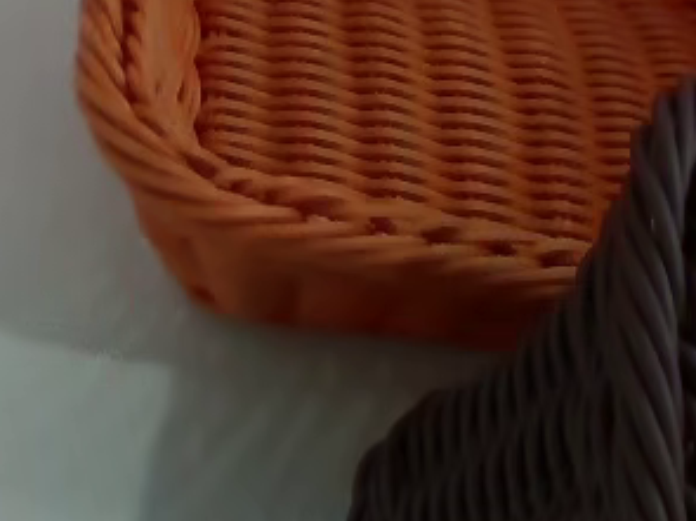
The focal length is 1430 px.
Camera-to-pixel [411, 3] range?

419 millimetres

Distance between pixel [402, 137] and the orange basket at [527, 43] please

60 millimetres

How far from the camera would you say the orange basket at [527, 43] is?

423 millimetres

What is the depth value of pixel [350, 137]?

381 millimetres

